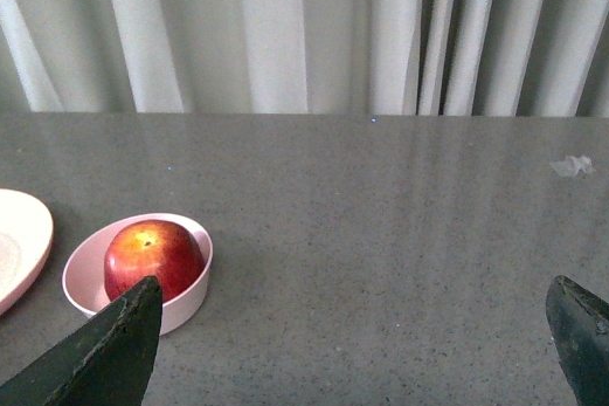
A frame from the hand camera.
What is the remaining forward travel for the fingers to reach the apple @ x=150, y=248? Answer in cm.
21.1cm
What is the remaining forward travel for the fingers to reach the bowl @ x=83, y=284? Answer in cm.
21.8cm
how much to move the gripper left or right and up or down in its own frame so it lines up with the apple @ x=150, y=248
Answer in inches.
5.4in to the left / 6.0in down
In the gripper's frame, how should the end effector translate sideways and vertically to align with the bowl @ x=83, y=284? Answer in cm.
20.4cm to the left / 19.8cm down
